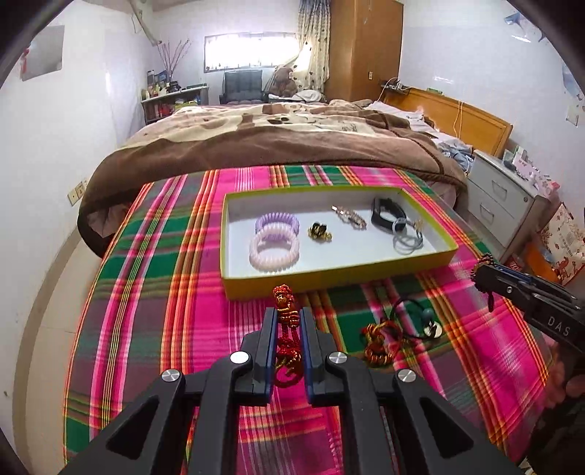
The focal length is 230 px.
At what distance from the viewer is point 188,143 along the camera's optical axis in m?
0.68

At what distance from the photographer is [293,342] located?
0.11 meters

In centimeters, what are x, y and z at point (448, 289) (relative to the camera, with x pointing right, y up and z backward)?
(19.2, -4.1, -22.1)

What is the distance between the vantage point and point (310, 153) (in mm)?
707

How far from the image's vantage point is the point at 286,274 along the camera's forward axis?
0.19 metres

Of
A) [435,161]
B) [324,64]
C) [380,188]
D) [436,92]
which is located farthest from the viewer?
[324,64]

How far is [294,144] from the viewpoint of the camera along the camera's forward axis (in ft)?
2.37

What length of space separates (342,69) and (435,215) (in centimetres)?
238.3

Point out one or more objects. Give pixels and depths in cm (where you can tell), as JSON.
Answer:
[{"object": "black wristband", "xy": [385, 218], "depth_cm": 28.4}, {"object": "plaid bedspread", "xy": [153, 314], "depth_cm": 18.3}, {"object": "chain", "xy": [349, 215]}, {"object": "red-and-gold knotted cord bracelet", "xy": [286, 318]}, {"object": "bead", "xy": [417, 318], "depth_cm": 19.5}, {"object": "yellow tray", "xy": [329, 280], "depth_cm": 20.6}]

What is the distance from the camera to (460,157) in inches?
34.73

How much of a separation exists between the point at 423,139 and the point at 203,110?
1455 mm

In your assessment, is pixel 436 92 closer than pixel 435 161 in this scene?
No

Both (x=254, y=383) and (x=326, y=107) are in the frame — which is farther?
(x=326, y=107)

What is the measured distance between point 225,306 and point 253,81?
111.44 inches

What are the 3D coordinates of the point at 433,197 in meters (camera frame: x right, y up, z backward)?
(0.298, 0.121, -0.388)

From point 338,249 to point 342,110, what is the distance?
4.510 ft

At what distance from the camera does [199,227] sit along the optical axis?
0.28 meters

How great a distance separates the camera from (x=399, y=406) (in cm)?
5.0
